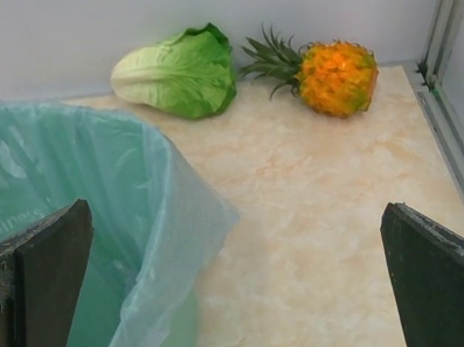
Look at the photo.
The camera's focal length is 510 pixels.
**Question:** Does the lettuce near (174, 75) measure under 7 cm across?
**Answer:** nope

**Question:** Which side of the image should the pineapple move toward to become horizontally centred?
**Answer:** left

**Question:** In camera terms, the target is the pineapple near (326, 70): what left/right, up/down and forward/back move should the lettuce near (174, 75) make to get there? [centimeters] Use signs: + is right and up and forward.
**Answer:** (20.2, 0.2, -3.4)

